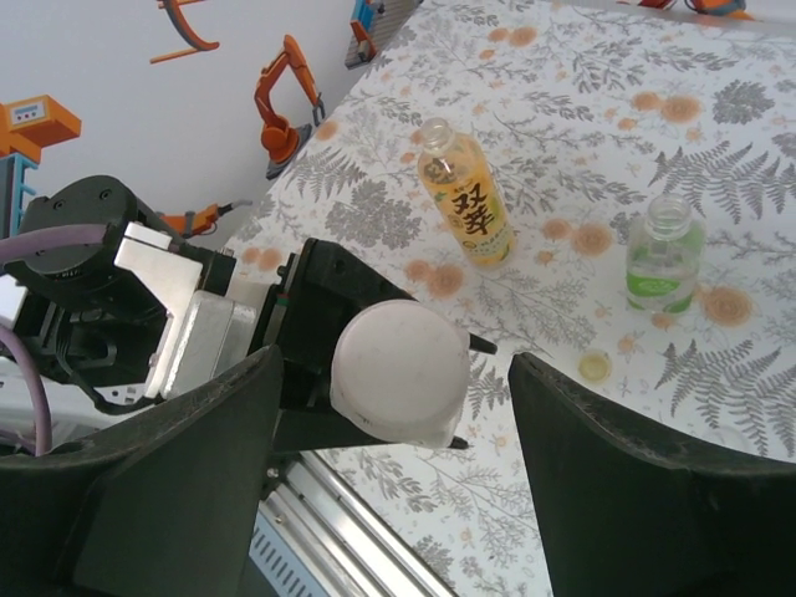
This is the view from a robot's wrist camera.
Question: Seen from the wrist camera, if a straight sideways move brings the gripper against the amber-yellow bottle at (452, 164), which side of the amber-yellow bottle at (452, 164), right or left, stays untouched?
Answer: right

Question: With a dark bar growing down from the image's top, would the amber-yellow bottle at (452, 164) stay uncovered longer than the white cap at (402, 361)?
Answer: no

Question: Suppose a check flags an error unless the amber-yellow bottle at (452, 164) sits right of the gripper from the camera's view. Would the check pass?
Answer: yes

